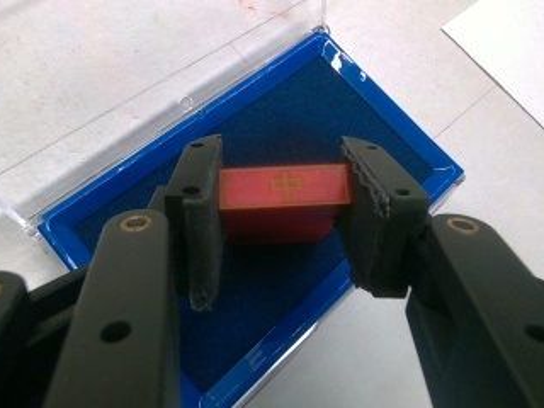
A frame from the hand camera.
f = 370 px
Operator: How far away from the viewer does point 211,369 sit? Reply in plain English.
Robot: About 0.111 m.
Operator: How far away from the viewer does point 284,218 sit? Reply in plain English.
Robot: About 0.104 m.
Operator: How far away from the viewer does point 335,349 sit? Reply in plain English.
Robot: About 0.133 m.
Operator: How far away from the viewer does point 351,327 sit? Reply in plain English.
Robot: About 0.137 m.
